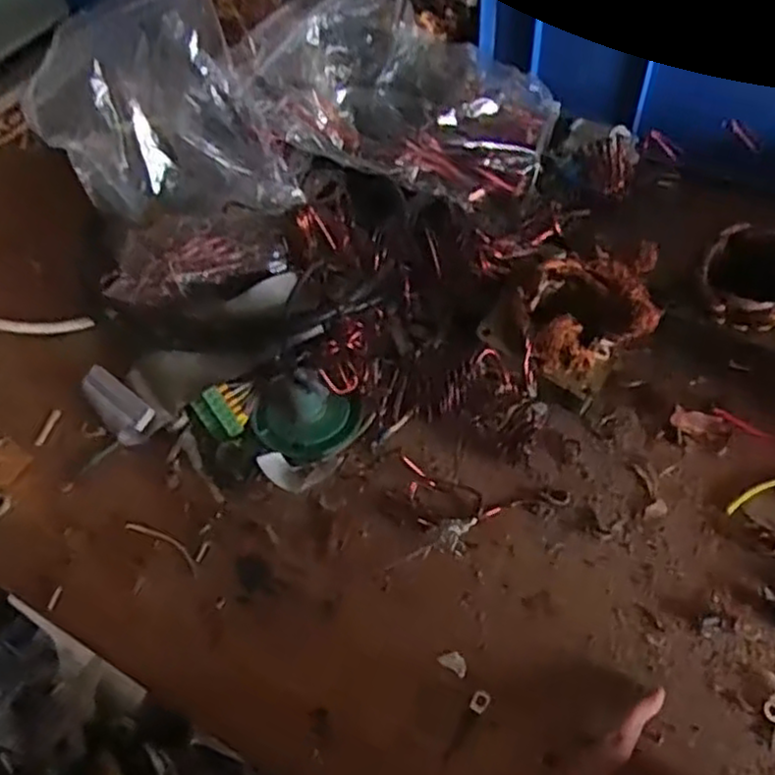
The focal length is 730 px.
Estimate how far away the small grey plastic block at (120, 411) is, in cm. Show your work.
Opposite edges: (83, 376), (149, 437)
Real span ≈ 5.4 cm
Span in pixels = √((149 - 83)² + (437 - 376)²) = 90 px
Distance = focal length × real span / span in pixels = 730 × 5.4 / 90 = 43.8 cm
